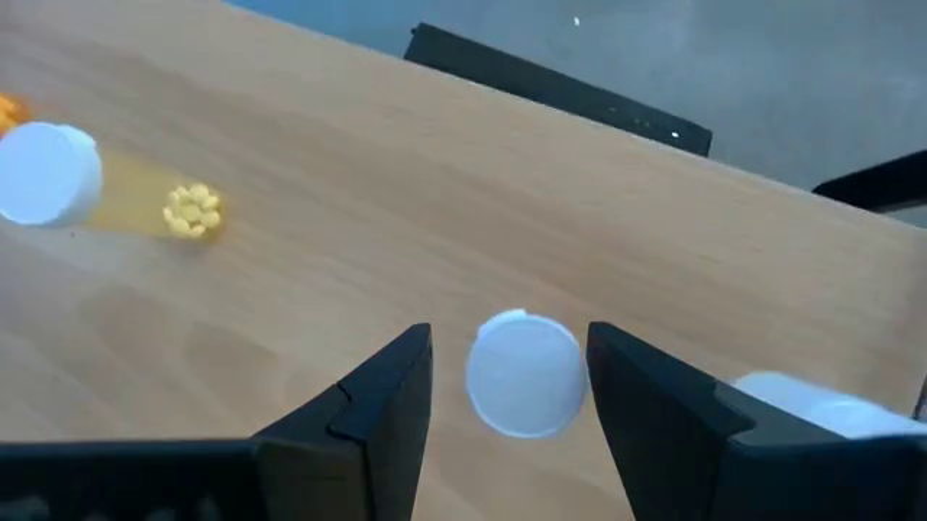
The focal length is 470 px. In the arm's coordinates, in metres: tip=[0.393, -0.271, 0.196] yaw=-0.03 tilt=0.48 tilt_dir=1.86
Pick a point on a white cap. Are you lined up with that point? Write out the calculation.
White cap: pixel (526, 363)
Spot straight below the gripper: (519, 340)
Offset right in the image ≈ 0.002 m
Offset up in the image ≈ -0.004 m
Image right, in the arm's axes = (cos(yaw), sin(yaw)) = (cos(-0.03), sin(-0.03)) = (1.000, -0.030)
Image up, in the arm's axes = (-sin(yaw), cos(yaw)) = (0.030, 1.000)
Move = offset right × image right + offset up × image up = 0.002 × (1.000, -0.030) + (-0.004) × (0.030, 1.000) = (0.002, -0.004) m
Goal = tip + move = (0.393, -0.271) + (0.002, -0.004) = (0.395, -0.275) m
Distance to move = √(0.002² + (-0.004)²) = 0.004 m
Lined up (within 0.02 m)? 0.004 < 0.02, so yes
